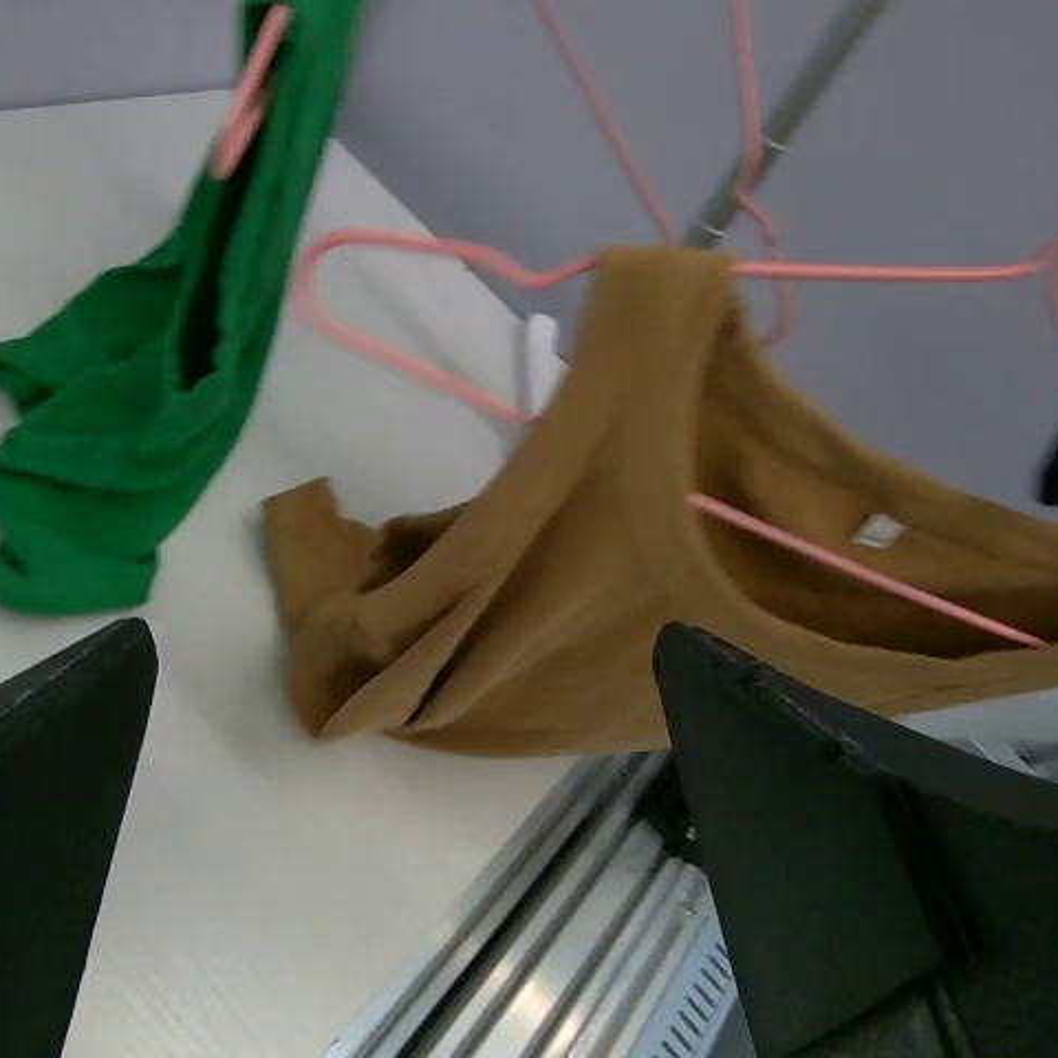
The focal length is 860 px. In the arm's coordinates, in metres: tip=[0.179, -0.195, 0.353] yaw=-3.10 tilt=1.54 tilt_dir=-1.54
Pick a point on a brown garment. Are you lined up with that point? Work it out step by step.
Brown garment: pixel (490, 627)
Going straight down, the gripper lands at: (112, 997)
Error right in the picture ≈ 0.109 m
Error up in the picture ≈ 0.130 m
Picture right, in the arm's axes = (cos(yaw), sin(yaw)) = (cos(-3.10), sin(-3.10)) = (-0.999, -0.042)
Picture up, in the arm's axes = (-sin(yaw), cos(yaw)) = (0.042, -0.999)
Move = error right × picture right + error up × picture up = 0.109 × (-0.999, -0.042) + 0.130 × (0.042, -0.999) = (-0.103, -0.134) m
Goal = tip + move = (0.179, -0.195) + (-0.103, -0.134) = (0.076, -0.329) m
Length of the move = √((-0.103)² + (-0.134)²) = 0.169 m
Lined up (within 0.02 m)? 0.169 ≥ 0.02, so no
